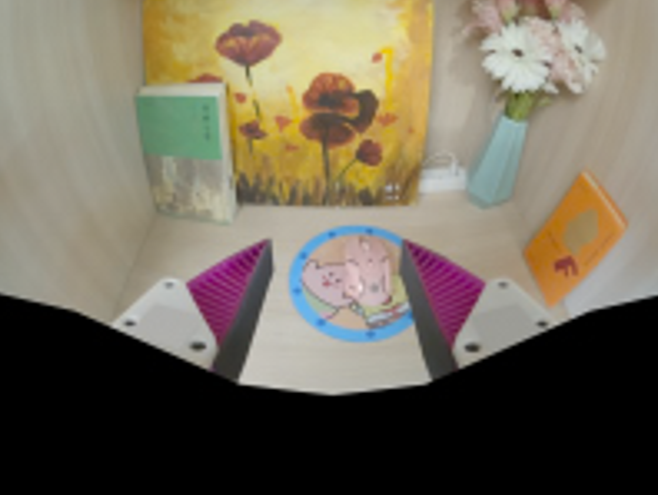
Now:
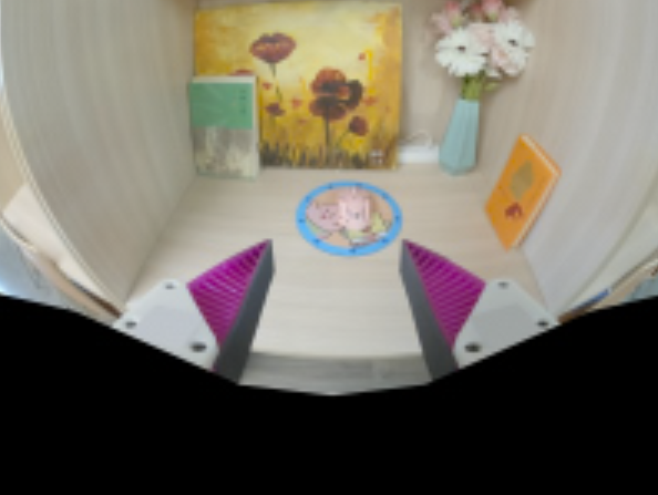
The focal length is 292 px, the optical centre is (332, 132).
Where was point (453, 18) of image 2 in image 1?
[506, 9]
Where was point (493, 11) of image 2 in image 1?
[557, 6]
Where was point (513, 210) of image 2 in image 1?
[565, 265]
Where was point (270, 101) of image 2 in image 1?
[246, 119]
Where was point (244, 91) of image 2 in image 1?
[207, 108]
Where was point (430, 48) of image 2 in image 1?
[465, 46]
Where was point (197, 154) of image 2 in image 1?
[155, 189]
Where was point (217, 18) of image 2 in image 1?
[172, 3]
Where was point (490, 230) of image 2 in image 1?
[531, 283]
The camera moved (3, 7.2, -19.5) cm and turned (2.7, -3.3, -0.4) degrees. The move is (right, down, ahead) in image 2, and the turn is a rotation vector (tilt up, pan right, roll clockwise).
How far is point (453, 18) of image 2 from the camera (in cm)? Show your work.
Same point in image 1: (506, 9)
Lens distortion: too large to triangulate
Estimated depth ~ 53.5 cm
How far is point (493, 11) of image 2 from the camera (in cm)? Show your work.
Same point in image 1: (557, 6)
Lens distortion: too large to triangulate
Estimated depth ~ 48.4 cm
